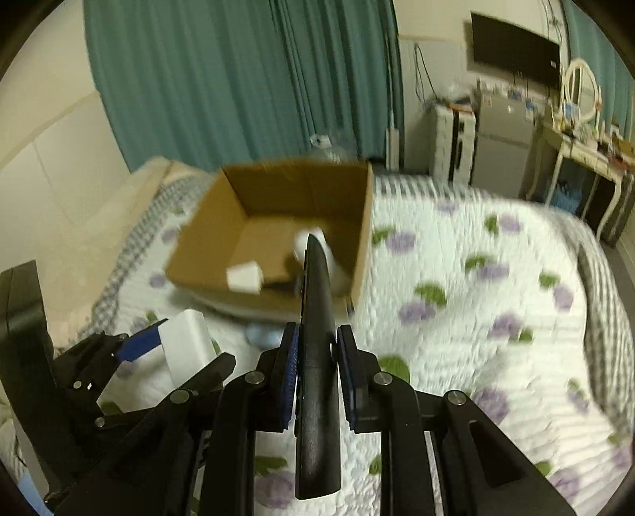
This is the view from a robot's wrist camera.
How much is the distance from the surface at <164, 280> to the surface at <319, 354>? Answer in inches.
Best guess: 14.6 in.
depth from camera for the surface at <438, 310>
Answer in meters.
It's roughly 0.255 m from the lens.
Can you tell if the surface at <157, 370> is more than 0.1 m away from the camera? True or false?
True
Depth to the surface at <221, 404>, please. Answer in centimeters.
Close to 5.9 cm.
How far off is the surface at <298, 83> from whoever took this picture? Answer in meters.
Its depth is about 1.713 m.
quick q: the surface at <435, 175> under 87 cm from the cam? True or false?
False
